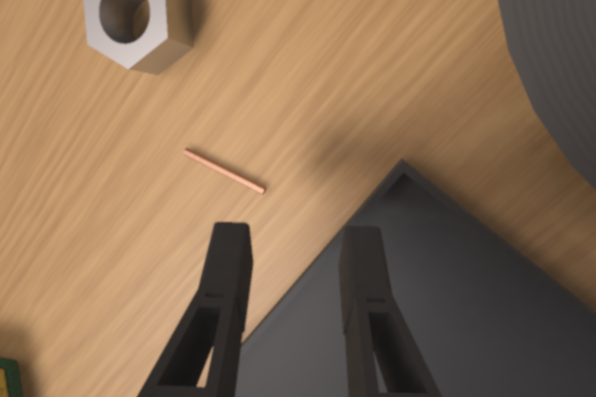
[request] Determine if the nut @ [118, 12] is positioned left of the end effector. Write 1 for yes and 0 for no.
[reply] 1
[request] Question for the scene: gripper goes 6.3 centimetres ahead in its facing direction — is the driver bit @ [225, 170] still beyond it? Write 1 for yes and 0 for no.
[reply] 0
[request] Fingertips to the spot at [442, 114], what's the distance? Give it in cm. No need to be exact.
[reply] Approximately 6 centimetres
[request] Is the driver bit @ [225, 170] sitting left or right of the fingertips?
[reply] Left
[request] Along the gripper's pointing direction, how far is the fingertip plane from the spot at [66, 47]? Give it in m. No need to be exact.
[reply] Approximately 0.08 metres
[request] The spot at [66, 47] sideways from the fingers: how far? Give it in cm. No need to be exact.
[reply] 10 centimetres to the left
